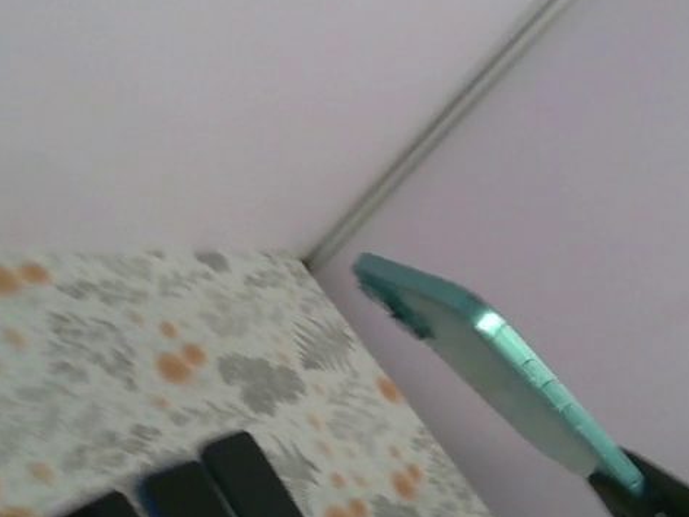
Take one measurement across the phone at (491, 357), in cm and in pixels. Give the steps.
Physical size ≈ 13.3 cm
Edges: (378, 255), (646, 497)
Apparent size = √((646 − 378)² + (497 − 255)²) = 361 px
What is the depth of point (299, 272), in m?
0.980
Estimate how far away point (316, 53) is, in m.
0.633
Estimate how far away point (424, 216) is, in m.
0.960
